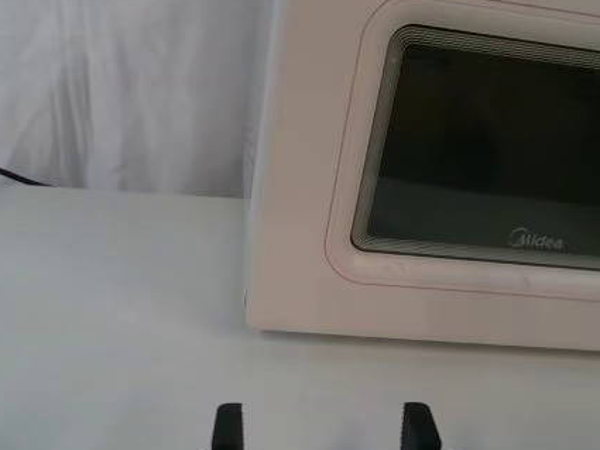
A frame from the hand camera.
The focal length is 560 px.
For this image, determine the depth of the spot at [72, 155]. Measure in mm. 578 mm
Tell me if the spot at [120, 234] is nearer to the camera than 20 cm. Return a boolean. False
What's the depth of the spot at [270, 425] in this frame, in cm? 28.4 cm
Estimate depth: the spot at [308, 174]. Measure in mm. 293 mm
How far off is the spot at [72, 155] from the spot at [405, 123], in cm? 40.9 cm
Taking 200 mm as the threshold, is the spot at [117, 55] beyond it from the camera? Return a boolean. True
